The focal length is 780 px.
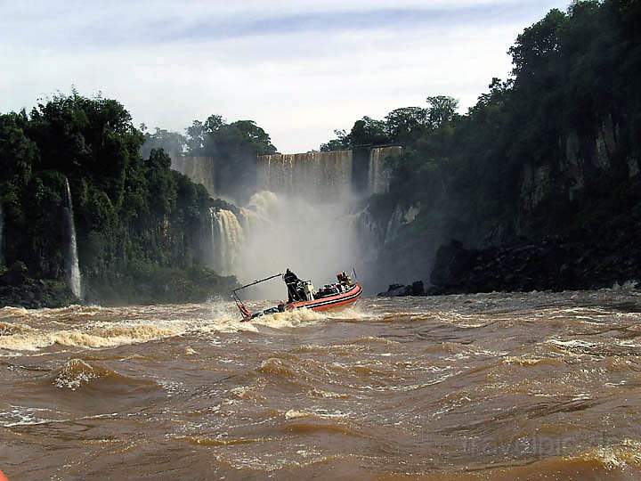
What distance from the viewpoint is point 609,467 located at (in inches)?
301

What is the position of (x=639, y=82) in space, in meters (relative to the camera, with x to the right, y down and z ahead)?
(16.93, -8.38, 41.56)

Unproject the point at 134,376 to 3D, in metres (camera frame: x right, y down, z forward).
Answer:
(-3.42, 2.50, 14.45)

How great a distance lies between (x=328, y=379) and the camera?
13617mm

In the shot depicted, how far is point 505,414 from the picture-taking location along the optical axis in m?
10.2

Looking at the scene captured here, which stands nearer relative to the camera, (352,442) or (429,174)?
(352,442)

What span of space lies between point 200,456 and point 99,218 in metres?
43.0

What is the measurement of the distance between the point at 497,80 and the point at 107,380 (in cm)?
6321

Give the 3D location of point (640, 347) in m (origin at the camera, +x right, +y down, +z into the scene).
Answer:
(6.20, 2.08, 15.17)

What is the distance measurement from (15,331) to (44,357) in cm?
653

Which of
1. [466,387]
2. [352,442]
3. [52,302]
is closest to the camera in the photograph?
[352,442]

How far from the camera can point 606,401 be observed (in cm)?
1044

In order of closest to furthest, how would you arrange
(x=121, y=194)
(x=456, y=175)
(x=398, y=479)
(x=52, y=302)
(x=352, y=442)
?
(x=398, y=479), (x=352, y=442), (x=52, y=302), (x=121, y=194), (x=456, y=175)

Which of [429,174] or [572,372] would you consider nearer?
[572,372]

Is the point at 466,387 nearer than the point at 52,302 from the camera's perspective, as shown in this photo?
Yes

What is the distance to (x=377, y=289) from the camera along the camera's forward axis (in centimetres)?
6022

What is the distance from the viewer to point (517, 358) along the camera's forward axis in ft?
46.9

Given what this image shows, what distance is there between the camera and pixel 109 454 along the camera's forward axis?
29.6 feet

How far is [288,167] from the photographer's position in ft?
245

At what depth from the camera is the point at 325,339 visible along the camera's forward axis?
20.6 meters

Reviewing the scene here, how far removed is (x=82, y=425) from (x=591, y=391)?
7.16m

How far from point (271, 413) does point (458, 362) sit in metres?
5.30

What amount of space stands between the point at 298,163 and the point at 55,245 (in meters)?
31.1
